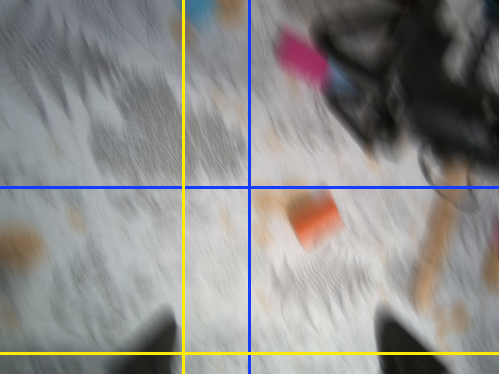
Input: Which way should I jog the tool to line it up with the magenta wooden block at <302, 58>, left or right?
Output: right
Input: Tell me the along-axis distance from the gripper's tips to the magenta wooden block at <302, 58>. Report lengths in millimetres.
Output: ~232 mm
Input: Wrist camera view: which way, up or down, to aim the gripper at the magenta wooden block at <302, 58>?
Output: up
